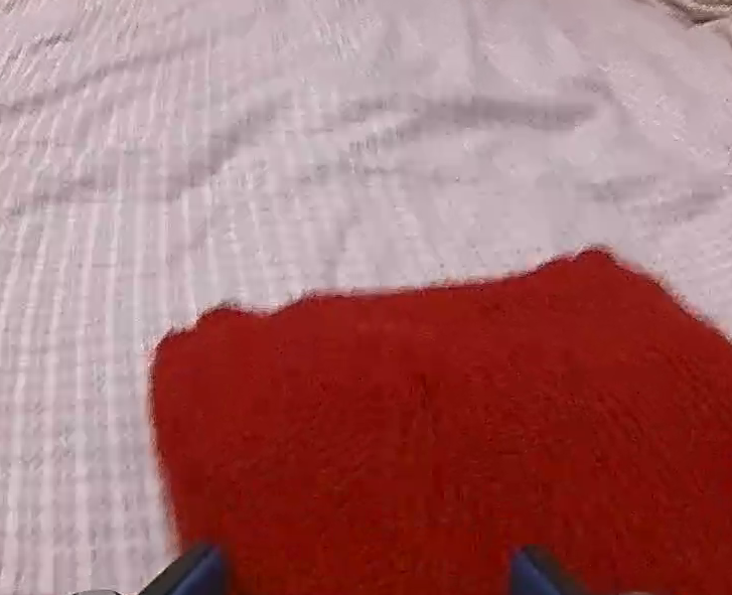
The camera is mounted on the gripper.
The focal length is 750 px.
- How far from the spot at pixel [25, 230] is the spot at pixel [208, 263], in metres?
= 0.112
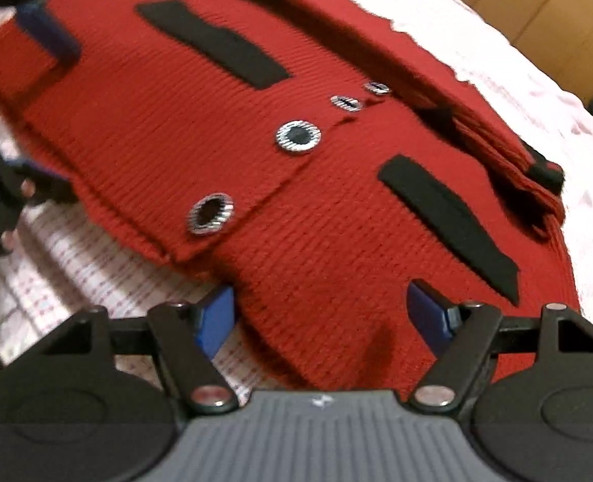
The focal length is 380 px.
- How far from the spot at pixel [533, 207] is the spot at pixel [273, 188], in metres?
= 0.262
